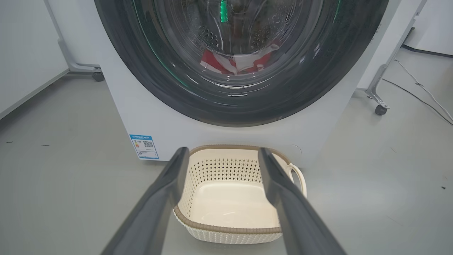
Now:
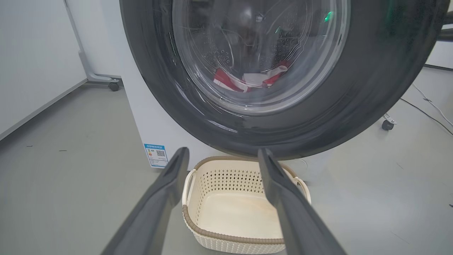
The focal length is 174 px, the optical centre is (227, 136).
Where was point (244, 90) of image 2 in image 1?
[234, 73]
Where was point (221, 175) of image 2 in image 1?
[213, 164]
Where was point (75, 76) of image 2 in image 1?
[56, 66]
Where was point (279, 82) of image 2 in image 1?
[271, 61]
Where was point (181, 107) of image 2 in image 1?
[166, 93]
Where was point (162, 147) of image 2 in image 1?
[150, 137]
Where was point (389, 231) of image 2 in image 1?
[384, 215]
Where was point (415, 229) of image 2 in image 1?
[409, 212]
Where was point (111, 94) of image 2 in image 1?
[95, 84]
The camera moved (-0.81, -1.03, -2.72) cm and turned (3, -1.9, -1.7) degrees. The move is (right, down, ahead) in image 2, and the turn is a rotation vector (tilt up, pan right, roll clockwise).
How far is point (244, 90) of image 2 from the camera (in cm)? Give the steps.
In image 1: (234, 73)
Lens distortion: small
Without the rotation = (234, 73) rotated by (-3, 1.9, 1.7) degrees = (241, 83)
Parallax in y = 83 − 90 = -7 px, too small to triangulate
Depth ≈ 44.8 cm
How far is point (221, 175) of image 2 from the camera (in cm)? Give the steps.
In image 1: (213, 164)
Lens distortion: small
Without the rotation = (213, 164) rotated by (-3, 1.9, 1.7) degrees = (218, 173)
Parallax in x = 218 − 221 = -3 px, too small to triangulate
Depth ≈ 54.9 cm
